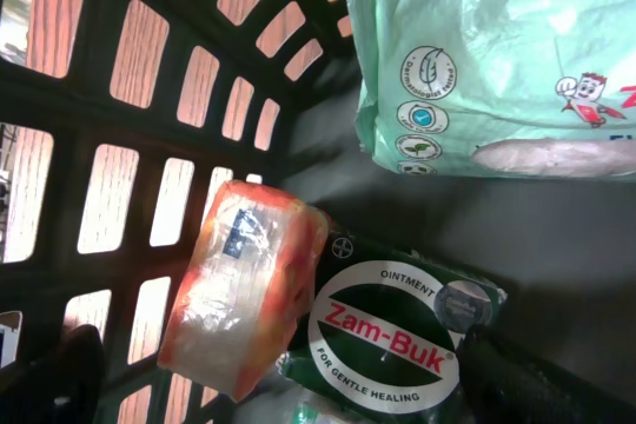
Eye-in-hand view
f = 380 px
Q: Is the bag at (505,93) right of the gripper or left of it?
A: Right
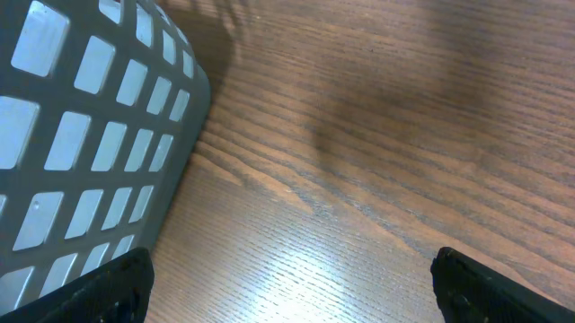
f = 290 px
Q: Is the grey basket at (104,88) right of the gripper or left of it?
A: Left
